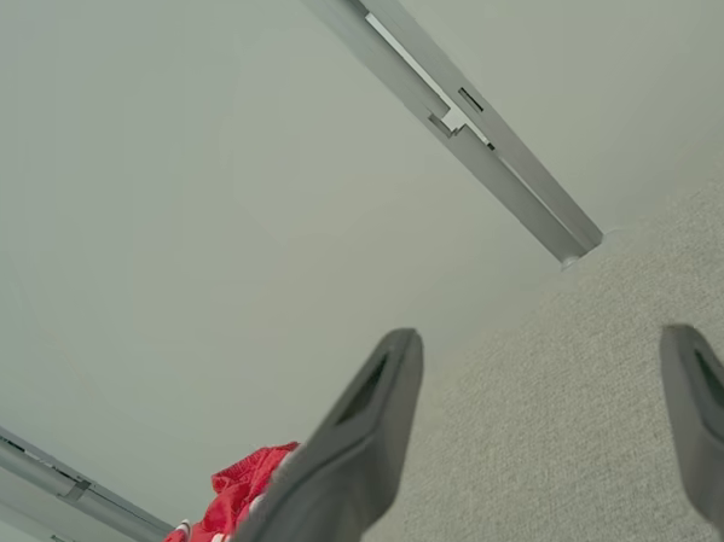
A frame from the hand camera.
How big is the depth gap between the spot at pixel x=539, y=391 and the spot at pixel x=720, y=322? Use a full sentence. Depth-wise, the spot at pixel x=539, y=391 exceeds the spot at pixel x=720, y=322 by 0.091 metres.
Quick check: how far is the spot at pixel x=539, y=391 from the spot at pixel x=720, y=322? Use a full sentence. The distance of the spot at pixel x=539, y=391 from the spot at pixel x=720, y=322 is about 0.123 metres.
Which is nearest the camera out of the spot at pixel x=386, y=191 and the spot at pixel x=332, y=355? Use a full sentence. Looking at the spot at pixel x=386, y=191 and the spot at pixel x=332, y=355, the camera sits closer to the spot at pixel x=386, y=191.
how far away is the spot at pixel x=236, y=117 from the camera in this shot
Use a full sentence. The spot at pixel x=236, y=117 appears at a camera distance of 0.822 metres.
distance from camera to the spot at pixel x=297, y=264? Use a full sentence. The depth at the spot at pixel x=297, y=264 is 0.908 metres.
